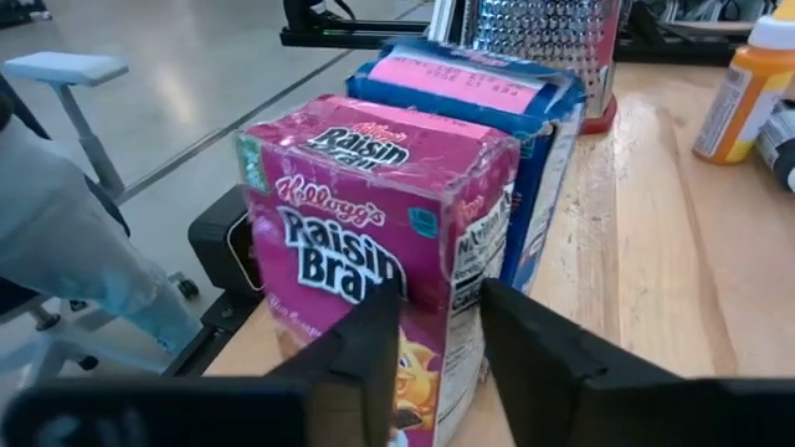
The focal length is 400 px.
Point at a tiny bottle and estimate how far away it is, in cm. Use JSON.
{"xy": [758, 80], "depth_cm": 25.8}
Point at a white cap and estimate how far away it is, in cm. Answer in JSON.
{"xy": [772, 36], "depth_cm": 24.7}
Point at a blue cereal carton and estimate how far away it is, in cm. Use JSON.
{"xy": [487, 88], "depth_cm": 9.4}
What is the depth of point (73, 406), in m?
0.04
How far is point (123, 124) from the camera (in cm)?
239.5
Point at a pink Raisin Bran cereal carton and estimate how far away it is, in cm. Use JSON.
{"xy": [379, 180], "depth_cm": 8.1}
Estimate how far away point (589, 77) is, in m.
0.33
